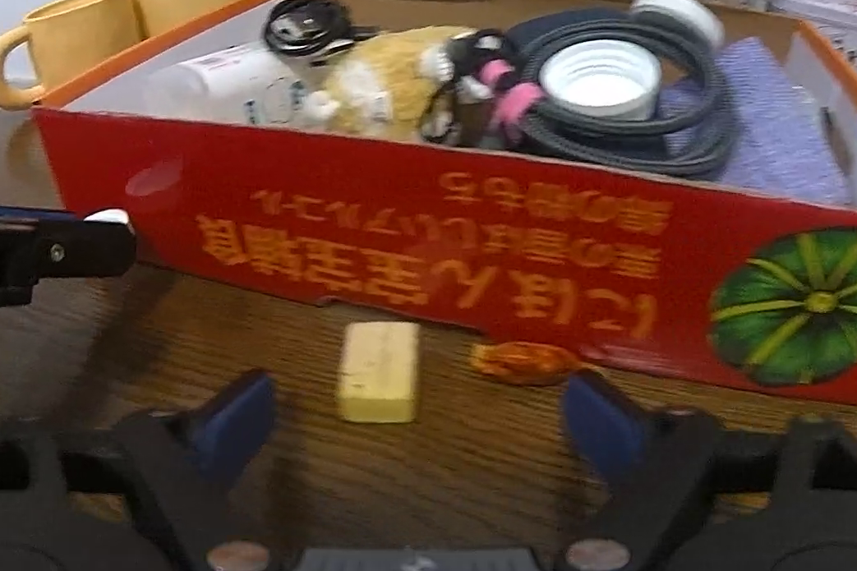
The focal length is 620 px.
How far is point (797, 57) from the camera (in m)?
0.285
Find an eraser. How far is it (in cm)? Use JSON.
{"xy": [381, 373], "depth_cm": 17.2}
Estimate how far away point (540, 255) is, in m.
0.166
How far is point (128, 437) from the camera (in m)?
0.079
